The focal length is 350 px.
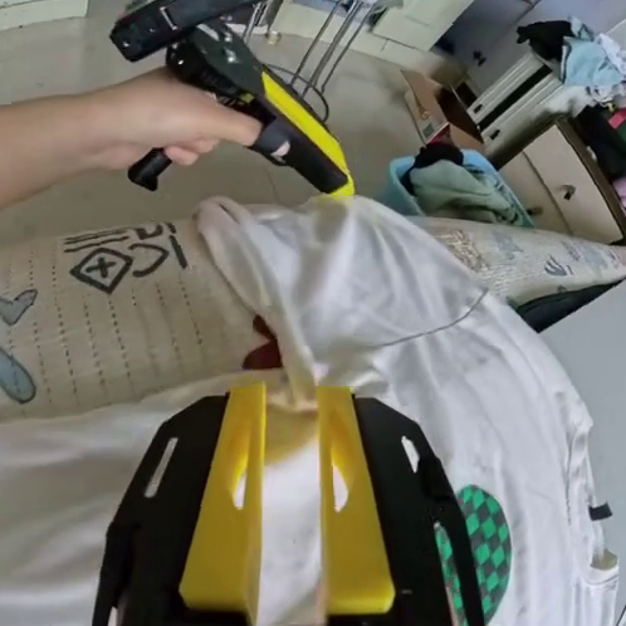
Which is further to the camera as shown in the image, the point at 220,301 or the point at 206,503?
the point at 220,301

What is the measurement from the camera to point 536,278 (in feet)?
1.485

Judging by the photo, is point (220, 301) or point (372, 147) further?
point (372, 147)

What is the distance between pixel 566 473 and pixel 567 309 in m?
0.256

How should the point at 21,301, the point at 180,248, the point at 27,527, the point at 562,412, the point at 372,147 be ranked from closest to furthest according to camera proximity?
the point at 27,527 < the point at 21,301 < the point at 180,248 < the point at 562,412 < the point at 372,147

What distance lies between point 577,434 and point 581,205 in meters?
1.257

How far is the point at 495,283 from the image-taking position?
38.8 cm

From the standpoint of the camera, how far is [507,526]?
0.741 feet

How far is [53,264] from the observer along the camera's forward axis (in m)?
0.185

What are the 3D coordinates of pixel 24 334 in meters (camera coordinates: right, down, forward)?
(-0.154, 0.004, 0.153)

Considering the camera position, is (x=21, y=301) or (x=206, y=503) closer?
(x=206, y=503)

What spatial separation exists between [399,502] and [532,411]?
0.998 ft

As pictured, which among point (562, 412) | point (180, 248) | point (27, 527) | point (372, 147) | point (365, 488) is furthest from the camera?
point (372, 147)

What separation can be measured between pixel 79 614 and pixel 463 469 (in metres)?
0.251

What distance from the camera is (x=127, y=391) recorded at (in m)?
0.163

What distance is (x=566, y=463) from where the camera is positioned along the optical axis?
0.300 m

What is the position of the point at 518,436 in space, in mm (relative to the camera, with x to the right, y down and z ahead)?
(185, 101, 273)

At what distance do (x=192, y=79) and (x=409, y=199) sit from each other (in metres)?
0.651

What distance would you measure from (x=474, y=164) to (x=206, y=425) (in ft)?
3.663

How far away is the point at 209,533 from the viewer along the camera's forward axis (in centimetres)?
6.0

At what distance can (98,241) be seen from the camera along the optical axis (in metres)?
0.209

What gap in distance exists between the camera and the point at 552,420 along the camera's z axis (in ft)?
1.026

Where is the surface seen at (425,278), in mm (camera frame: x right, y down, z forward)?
(92, -30, 287)
